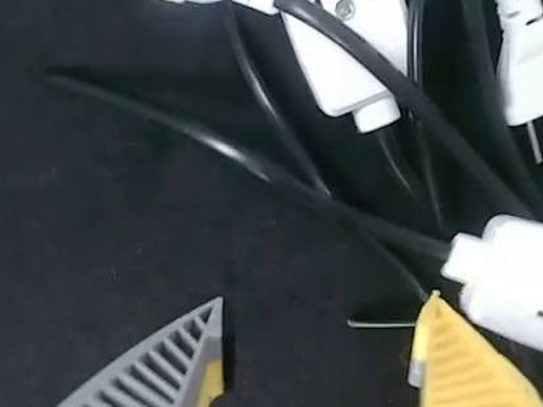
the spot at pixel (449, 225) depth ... 17.5 cm
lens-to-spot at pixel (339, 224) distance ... 17.7 cm
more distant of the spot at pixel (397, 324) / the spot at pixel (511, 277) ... the spot at pixel (397, 324)
